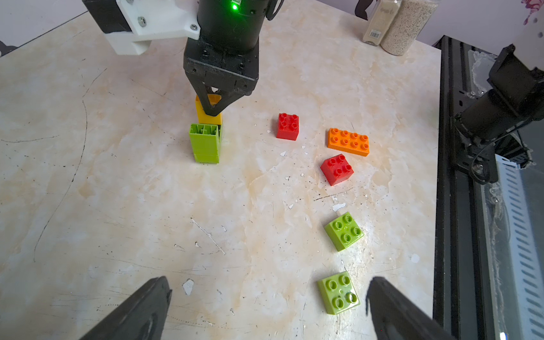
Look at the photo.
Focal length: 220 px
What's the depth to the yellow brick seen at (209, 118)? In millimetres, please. 291 mm from the camera.
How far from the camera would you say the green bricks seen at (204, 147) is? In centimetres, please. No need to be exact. 27 cm from the camera.
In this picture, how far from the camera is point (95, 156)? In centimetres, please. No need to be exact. I'd say 27 cm.
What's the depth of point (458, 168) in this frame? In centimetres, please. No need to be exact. The camera is 36 cm from point (458, 168).
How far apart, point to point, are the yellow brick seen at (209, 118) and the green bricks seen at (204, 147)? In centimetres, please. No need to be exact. They're about 5 cm apart.
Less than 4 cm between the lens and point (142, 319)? no
